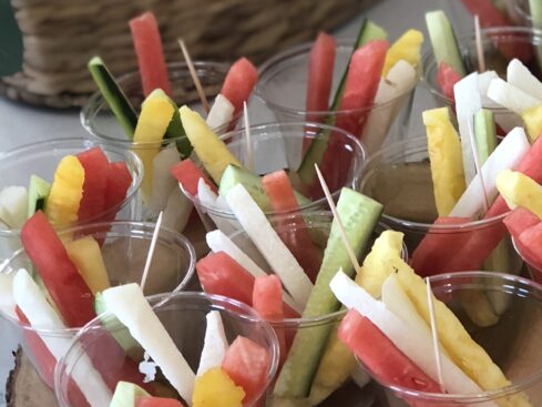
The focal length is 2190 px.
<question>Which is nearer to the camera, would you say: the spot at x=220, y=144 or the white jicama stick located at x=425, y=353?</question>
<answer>white jicama stick located at x=425, y=353</answer>
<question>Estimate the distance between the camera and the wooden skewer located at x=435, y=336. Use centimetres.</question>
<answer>93.2</answer>
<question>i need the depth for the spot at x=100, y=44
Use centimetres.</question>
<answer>128.0</answer>
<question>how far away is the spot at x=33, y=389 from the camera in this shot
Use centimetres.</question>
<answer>104.5</answer>
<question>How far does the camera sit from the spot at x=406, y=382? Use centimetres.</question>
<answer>93.8</answer>
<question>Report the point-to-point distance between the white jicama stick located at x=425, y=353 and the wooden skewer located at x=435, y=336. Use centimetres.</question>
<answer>1.9</answer>
